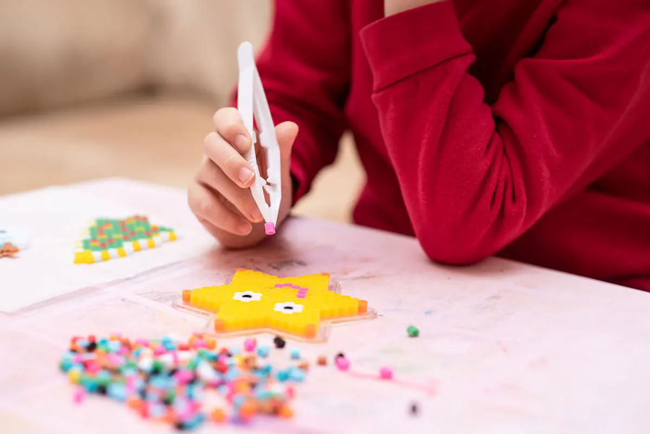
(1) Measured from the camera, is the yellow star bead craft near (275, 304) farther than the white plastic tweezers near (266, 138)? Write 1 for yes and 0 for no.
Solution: 0
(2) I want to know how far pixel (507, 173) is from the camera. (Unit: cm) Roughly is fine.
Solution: It's 53 centimetres away.
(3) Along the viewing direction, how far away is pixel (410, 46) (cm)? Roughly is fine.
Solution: Close to 53 centimetres.
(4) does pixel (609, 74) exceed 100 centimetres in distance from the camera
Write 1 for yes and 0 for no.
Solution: 0
